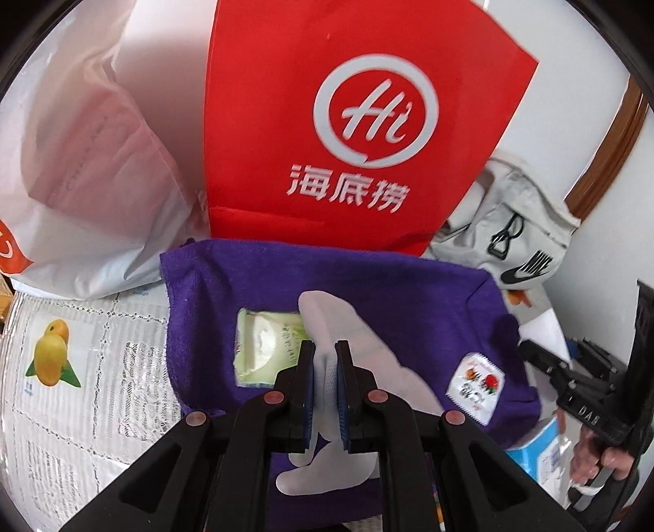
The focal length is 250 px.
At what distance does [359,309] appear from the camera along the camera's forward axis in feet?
0.751

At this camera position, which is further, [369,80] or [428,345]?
[428,345]

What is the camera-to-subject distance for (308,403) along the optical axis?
2.96 inches

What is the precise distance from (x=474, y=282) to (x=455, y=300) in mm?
36

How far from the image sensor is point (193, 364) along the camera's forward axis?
13.7cm

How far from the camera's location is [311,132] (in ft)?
0.469

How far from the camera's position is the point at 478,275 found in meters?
0.268

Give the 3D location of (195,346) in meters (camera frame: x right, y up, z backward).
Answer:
(-0.083, -0.040, -0.144)

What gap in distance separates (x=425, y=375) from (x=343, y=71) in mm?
247

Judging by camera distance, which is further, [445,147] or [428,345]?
[428,345]

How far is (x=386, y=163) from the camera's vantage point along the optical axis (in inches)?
6.48

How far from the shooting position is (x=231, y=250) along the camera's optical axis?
0.190m

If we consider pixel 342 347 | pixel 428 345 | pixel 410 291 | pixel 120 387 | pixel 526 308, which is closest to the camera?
pixel 342 347

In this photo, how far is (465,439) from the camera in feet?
0.172

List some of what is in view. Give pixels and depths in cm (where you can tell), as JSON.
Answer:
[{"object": "white plastic bag", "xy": [82, 163]}, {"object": "purple towel", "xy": [408, 295], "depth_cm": 25.5}, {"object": "pale Nike pouch", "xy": [510, 228], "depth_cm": 24.1}, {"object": "red paper bag", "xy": [348, 122], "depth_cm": 13.7}, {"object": "blue-white box", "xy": [539, 450]}, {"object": "pale green packet", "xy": [266, 348], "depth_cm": 15.7}]

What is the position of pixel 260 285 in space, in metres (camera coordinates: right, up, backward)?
(-0.052, 0.000, -0.205)

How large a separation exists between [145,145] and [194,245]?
0.087 m

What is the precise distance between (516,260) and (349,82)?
29.4 centimetres
